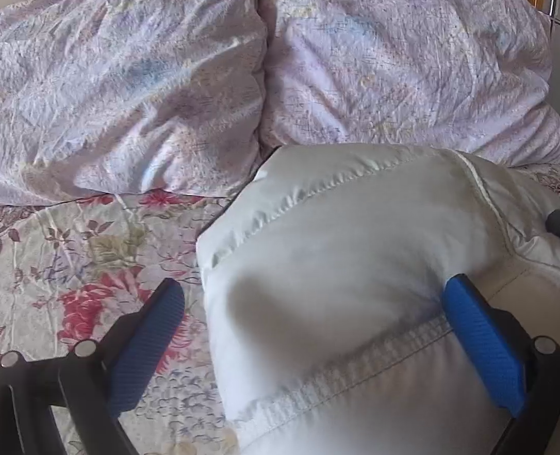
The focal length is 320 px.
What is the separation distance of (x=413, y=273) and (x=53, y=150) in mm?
414

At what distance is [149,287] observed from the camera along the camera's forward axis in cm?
26.7

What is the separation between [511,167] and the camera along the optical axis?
0.395 metres

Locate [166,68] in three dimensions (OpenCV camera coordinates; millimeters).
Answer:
(-141, -183, 325)

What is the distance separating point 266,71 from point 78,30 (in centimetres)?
27.1

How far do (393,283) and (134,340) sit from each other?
0.288 feet

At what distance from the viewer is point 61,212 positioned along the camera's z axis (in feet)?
1.122

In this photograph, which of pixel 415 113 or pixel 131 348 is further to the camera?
pixel 415 113

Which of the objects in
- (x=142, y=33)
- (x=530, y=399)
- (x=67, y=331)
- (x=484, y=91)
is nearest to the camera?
(x=530, y=399)

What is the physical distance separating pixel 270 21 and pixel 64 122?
11.85 inches

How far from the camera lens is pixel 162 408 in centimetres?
18.5

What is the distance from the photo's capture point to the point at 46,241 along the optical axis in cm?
30.7

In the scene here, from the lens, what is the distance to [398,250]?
115 millimetres

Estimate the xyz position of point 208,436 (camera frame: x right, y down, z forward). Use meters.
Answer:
(-0.050, 0.138, 0.171)

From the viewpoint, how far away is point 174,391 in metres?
0.195

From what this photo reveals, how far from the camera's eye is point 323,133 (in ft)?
1.225

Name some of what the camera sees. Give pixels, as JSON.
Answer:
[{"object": "puffy white quilted jacket", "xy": [343, 270]}]

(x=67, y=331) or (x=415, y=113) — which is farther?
(x=415, y=113)
